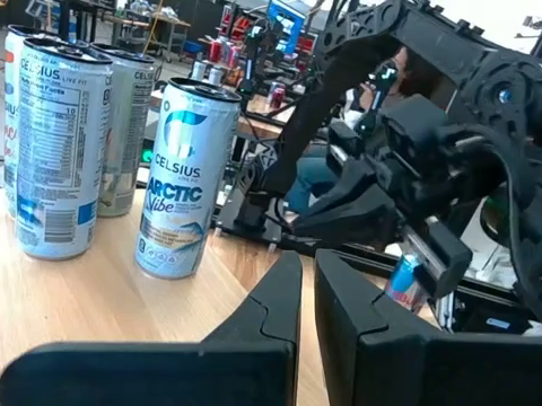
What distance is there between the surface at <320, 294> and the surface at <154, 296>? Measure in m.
0.232
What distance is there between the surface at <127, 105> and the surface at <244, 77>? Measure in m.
1.575
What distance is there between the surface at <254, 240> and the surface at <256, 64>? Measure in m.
1.327
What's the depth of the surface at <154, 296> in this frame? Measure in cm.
28.6
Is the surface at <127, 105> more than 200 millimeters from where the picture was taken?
Yes.
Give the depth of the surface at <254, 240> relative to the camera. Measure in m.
0.698
